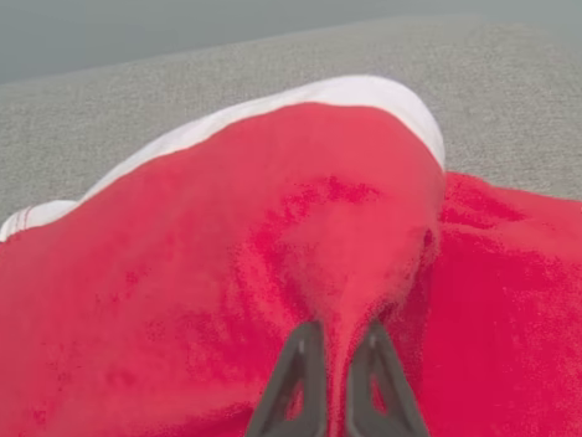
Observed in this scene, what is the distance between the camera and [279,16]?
63.1 cm

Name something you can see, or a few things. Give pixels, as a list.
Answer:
- red garment [114, 382]

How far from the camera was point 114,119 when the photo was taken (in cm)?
32.0

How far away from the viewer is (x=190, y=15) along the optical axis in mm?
627

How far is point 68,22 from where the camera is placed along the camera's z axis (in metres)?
0.625

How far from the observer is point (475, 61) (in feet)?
1.090

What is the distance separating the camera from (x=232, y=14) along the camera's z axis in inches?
24.68

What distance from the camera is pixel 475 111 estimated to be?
29.9cm
